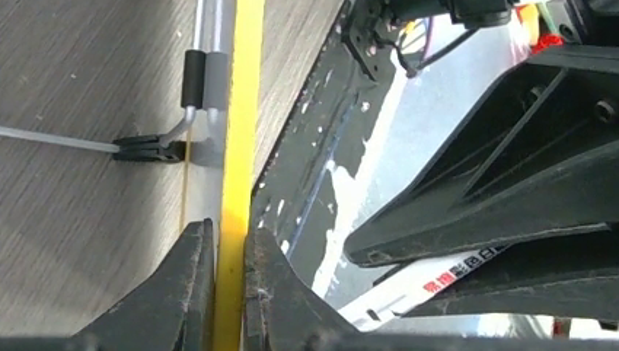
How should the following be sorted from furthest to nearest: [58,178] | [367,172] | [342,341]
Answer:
[367,172] > [58,178] > [342,341]

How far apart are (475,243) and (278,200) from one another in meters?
0.362

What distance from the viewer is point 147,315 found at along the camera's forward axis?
0.286 feet

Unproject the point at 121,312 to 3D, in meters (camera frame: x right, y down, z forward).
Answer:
(-0.027, 0.020, 0.088)

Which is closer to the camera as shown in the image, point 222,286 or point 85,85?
point 222,286

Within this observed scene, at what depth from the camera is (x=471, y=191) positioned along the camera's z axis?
0.174 metres

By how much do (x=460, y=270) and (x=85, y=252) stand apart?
0.848ft

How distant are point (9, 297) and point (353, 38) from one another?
0.398 m

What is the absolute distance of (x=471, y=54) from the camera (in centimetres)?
85.3

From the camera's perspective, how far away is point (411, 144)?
2.329 feet

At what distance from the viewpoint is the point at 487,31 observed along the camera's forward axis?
2.975 ft

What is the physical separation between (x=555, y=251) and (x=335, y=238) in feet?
1.373

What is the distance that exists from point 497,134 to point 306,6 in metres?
0.394

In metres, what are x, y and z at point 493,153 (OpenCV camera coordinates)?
(0.052, -0.006, 0.189)

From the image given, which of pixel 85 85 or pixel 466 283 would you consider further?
pixel 85 85

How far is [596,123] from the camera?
0.564 feet

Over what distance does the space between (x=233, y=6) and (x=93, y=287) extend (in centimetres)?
27.2

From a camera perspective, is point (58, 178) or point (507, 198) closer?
point (507, 198)

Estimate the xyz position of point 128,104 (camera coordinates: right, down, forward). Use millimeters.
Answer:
(-116, -46, 392)

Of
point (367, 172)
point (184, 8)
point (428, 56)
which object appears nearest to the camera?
point (184, 8)

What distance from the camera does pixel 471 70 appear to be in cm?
85.2

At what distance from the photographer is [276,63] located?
521 millimetres

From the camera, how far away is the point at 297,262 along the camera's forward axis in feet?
1.760
